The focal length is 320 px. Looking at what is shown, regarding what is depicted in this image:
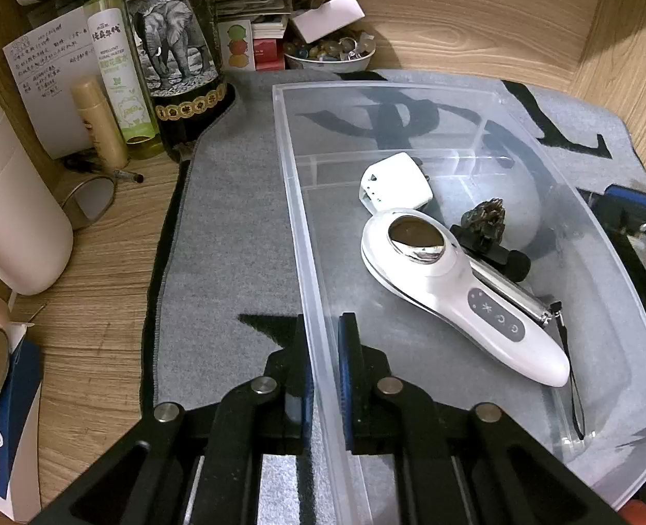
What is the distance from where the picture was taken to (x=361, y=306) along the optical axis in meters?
0.183

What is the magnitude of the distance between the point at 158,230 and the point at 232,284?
0.088m

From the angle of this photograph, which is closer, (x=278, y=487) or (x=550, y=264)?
(x=278, y=487)

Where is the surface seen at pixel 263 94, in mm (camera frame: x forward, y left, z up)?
(277, 60, 164)

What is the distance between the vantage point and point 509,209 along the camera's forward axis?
0.197 metres

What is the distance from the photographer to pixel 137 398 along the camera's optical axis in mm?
154

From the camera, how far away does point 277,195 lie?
0.734 feet

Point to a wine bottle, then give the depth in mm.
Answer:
[174,28], 155 mm

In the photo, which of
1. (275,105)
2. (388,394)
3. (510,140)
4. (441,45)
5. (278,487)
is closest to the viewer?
(388,394)

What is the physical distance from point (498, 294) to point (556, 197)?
7.0 cm

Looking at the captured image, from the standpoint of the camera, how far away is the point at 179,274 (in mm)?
190

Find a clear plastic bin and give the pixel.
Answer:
(300, 240)

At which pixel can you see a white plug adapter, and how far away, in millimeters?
(395, 184), 185 millimeters

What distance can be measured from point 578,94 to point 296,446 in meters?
0.658

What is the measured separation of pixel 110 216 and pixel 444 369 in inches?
11.03

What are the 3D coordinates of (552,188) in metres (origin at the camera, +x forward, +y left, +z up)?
(0.150, -0.138, 0.042)

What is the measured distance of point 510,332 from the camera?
14.7 centimetres

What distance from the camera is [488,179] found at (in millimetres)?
221

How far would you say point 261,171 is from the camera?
23.5 cm
